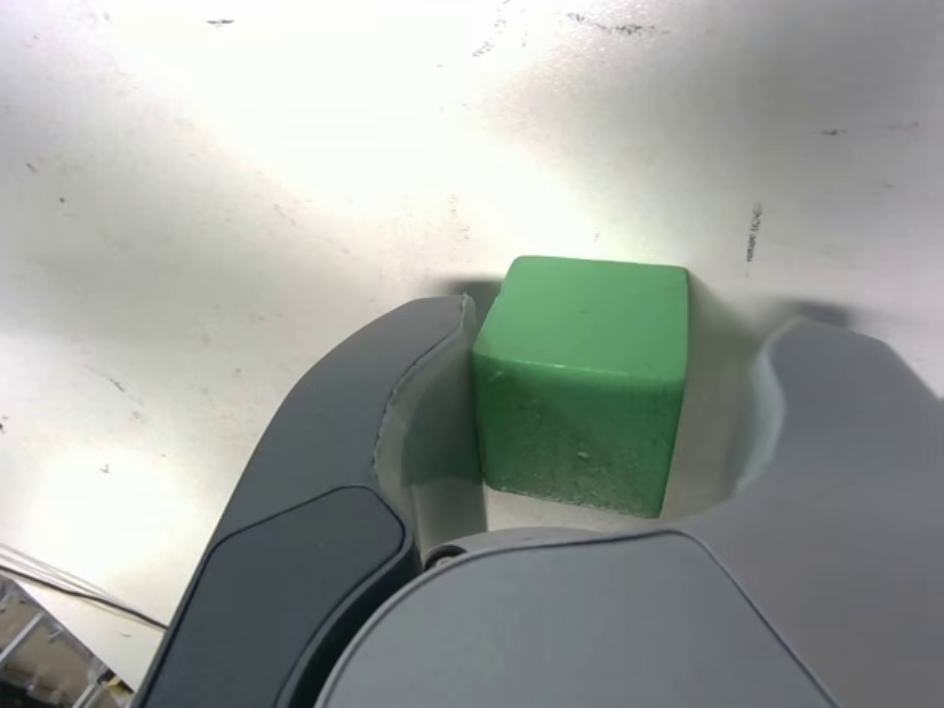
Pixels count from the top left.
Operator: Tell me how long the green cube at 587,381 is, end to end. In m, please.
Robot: about 0.054 metres
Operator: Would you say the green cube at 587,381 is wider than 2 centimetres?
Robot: yes
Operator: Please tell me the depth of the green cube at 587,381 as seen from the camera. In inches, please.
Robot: about 4.1 inches
